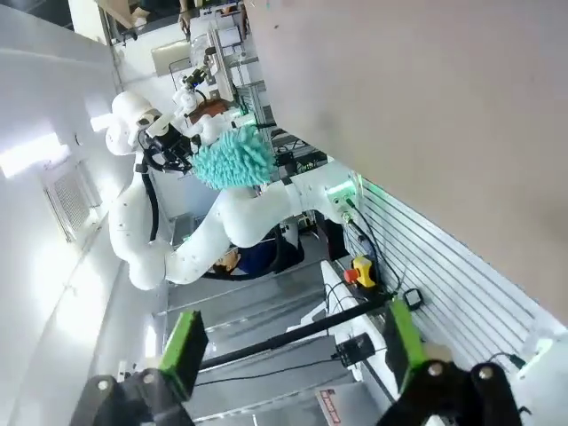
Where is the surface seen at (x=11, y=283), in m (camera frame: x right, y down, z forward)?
(-1.788, 0.422, 1.528)

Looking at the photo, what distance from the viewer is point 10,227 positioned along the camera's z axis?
65.64 inches

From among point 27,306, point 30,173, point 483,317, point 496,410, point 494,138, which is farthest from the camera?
point 30,173

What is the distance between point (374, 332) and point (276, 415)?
251.1cm

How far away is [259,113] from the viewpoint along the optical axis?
7.830ft

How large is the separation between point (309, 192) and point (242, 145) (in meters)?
0.396

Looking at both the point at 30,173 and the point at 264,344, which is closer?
the point at 264,344

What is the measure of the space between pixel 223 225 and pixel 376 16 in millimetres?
697

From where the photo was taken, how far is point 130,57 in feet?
16.283

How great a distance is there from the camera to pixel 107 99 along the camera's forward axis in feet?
14.436

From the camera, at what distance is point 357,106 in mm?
448

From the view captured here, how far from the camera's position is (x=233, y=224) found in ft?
2.829

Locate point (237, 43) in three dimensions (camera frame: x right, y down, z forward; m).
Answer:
(-0.819, -3.038, 4.968)

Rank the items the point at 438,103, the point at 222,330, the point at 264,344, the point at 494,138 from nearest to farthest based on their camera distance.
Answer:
the point at 494,138
the point at 438,103
the point at 264,344
the point at 222,330

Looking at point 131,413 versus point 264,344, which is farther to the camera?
point 264,344

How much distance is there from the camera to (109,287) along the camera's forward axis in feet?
9.301

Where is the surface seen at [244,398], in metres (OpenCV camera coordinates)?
(-0.414, 1.843, 2.948)

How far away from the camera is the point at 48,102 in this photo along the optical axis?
257.6 cm

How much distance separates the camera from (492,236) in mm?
260

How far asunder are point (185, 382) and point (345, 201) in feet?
2.710

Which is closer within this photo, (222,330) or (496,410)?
(496,410)

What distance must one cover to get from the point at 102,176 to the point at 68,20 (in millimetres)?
3125

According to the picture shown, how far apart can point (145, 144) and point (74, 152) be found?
3022 mm
